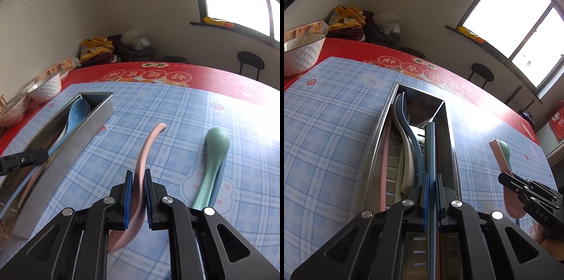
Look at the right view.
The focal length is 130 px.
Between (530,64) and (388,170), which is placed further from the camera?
(530,64)

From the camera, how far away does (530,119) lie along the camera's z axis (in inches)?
40.90

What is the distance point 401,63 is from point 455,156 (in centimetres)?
33.6

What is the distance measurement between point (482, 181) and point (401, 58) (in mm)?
419

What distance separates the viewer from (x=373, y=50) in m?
0.349

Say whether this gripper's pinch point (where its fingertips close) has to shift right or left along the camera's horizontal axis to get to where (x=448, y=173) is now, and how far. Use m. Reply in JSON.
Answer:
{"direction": "right", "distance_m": 0.020}

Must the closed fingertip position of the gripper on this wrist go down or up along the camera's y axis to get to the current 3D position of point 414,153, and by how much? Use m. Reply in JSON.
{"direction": "up", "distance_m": 0.022}

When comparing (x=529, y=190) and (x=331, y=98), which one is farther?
(x=331, y=98)

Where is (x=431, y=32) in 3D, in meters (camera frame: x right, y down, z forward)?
(0.046, -0.900, 0.836)

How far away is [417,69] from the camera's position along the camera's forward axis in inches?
14.36

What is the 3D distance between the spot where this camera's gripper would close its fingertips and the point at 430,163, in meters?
0.015

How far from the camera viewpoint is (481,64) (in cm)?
102.0

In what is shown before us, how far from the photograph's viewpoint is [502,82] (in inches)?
44.83

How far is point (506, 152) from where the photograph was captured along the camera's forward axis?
260 mm

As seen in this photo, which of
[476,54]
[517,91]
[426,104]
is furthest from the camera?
[517,91]

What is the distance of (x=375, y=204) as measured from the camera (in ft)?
0.381

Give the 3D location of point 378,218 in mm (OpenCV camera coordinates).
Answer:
(-31, 50, 72)

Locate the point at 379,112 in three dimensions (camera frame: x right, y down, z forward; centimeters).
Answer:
(-7.1, -4.4, 19.8)

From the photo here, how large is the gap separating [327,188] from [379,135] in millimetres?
82

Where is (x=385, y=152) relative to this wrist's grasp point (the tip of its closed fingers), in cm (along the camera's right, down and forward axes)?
(-5.4, -2.3, 2.7)

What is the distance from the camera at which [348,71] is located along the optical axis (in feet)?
0.759

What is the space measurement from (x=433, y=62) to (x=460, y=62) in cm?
24.1

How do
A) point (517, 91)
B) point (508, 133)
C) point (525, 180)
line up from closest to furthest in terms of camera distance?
1. point (525, 180)
2. point (508, 133)
3. point (517, 91)

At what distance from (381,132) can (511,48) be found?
1593 millimetres

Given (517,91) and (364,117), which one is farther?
(517,91)

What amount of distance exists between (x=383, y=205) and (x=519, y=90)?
1.683 meters

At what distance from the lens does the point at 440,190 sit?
95mm
